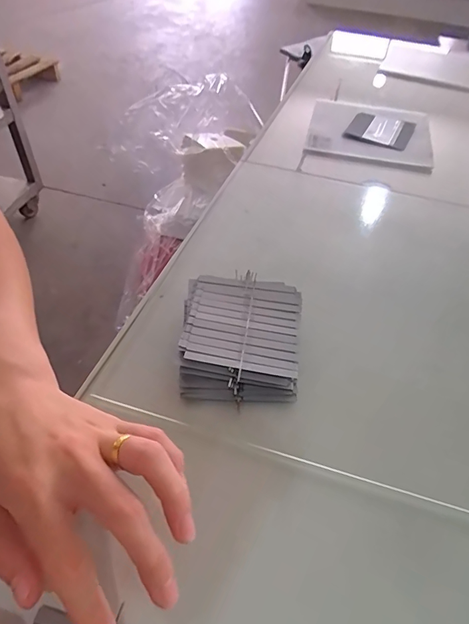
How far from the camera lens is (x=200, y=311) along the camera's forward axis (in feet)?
1.037

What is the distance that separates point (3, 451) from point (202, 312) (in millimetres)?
158

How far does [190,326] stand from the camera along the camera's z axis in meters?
0.303

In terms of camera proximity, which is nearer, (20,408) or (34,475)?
(34,475)

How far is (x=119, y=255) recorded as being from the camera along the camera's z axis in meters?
1.539

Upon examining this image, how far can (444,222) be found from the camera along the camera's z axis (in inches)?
19.68

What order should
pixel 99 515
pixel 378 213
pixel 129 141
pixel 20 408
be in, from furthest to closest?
pixel 129 141
pixel 378 213
pixel 20 408
pixel 99 515

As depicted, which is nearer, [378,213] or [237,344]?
[237,344]

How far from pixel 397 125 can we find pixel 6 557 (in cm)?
63.2

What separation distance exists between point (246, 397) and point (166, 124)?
753 millimetres

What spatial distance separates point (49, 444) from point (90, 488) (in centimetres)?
3.4

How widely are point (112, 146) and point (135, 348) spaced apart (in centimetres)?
66.1

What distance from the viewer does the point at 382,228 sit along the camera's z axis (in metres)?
0.571

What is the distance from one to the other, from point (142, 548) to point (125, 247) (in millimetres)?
1455

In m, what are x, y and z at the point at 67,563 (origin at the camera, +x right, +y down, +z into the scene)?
(-0.076, 0.114, 0.184)

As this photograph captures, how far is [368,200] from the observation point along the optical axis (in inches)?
19.82

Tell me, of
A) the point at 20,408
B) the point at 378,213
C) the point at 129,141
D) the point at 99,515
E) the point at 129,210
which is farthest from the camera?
the point at 129,210

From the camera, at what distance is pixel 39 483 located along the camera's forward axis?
192 millimetres

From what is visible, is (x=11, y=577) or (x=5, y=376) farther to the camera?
(x=5, y=376)

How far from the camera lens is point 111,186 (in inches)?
84.98

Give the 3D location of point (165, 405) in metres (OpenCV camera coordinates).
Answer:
(-0.046, 0.063, 0.281)

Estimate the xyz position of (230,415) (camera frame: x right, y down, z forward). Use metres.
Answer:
(-0.003, 0.069, 0.277)

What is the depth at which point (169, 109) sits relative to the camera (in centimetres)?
86.8
